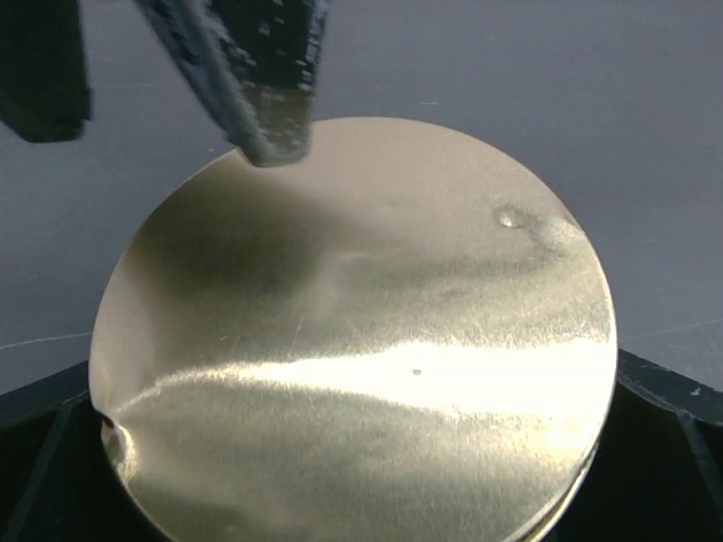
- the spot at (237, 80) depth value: 2.5 inches
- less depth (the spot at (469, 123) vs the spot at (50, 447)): The spot at (50, 447)
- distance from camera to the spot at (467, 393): 2.9 inches
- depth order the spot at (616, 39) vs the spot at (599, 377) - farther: The spot at (616, 39)
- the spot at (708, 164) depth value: 7.1 inches
